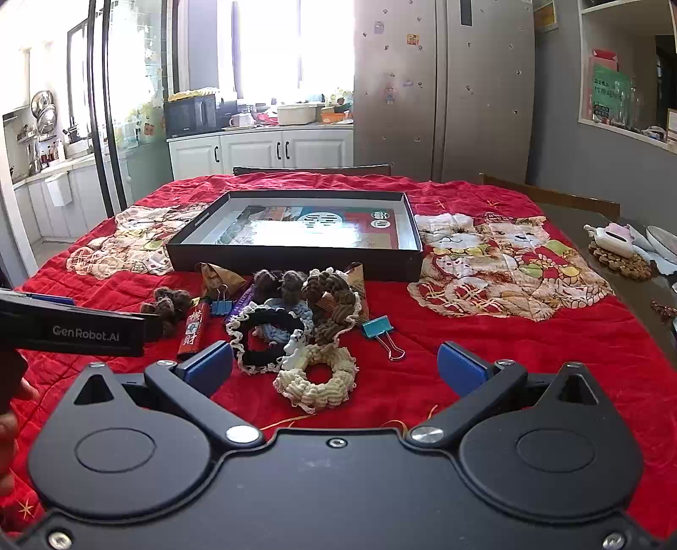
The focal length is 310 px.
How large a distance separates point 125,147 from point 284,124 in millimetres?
1110

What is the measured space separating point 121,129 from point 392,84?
1.72 meters

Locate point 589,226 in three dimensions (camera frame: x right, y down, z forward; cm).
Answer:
(51.2, -7.9, 48.3)

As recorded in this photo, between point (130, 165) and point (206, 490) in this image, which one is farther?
point (130, 165)

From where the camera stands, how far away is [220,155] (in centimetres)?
195.6

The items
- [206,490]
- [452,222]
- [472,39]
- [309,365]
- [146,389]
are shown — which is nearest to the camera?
[206,490]

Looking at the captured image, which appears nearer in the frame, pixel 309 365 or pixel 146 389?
pixel 146 389

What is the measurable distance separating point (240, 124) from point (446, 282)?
2.02m

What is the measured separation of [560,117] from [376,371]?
4.983 ft

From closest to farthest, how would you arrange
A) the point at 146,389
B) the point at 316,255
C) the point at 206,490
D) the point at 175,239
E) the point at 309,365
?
the point at 206,490
the point at 146,389
the point at 309,365
the point at 316,255
the point at 175,239

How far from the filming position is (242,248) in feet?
1.17

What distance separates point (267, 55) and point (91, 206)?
1.93 m

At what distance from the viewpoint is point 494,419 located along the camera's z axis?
56 millimetres

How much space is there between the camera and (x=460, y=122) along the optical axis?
1.32 m

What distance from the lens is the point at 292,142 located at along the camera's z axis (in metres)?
1.86

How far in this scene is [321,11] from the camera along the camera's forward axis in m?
1.78

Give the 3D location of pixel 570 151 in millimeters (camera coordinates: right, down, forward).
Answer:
(1029, -505, 1036)

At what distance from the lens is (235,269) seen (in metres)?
0.37

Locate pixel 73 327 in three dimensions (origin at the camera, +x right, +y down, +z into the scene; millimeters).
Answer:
(-126, 30, 110)

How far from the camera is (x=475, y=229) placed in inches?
19.03

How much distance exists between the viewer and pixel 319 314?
0.28m

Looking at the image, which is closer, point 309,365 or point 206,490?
point 206,490

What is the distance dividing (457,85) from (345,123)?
2.508 ft
